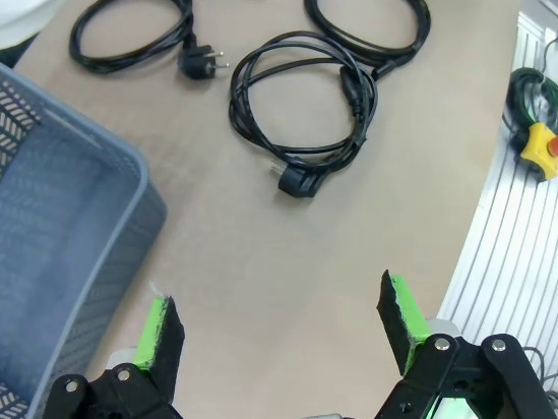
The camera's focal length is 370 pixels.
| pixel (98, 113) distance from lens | 371 millimetres. |
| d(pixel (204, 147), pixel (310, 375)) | 258 millimetres. |
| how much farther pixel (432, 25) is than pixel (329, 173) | 63 millimetres. |
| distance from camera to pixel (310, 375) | 347 millimetres. |
